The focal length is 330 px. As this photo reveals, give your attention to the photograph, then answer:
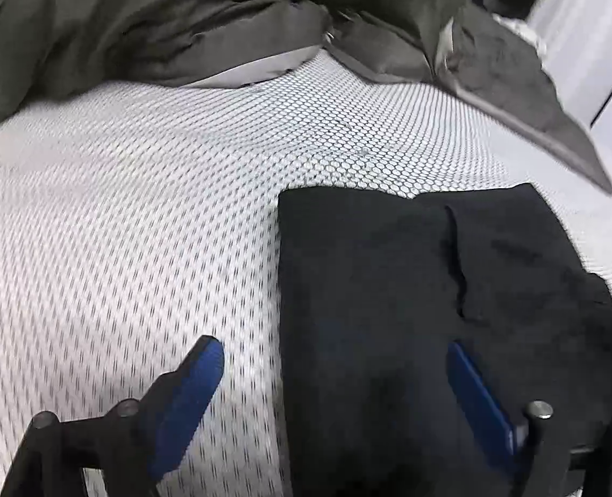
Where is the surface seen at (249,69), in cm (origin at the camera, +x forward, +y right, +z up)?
(41.3, -8.4, 25.2)

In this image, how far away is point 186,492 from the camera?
0.125 metres

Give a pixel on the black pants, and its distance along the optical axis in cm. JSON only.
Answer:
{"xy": [399, 343], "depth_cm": 16.8}

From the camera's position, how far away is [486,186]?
0.385 m

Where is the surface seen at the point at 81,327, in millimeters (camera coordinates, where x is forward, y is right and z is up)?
(172, -146, -49)

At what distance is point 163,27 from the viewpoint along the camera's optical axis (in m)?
0.322

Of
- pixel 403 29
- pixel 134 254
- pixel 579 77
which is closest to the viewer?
pixel 134 254

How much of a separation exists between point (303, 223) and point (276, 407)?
4.50 inches

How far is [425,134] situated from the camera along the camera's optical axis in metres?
0.435

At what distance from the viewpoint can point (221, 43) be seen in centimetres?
38.0

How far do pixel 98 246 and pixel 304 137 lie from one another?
0.251 metres

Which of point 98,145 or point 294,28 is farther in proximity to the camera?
point 294,28

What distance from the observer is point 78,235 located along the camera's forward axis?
214mm

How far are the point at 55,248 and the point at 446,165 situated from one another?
435 millimetres

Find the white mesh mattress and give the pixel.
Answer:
(103, 236)

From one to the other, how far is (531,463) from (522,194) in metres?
0.311

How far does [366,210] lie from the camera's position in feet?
0.723

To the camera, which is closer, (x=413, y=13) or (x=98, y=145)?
(x=98, y=145)

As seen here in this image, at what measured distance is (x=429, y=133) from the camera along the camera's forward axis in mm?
440

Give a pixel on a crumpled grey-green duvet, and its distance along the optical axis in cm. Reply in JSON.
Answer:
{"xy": [157, 10], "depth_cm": 29.7}
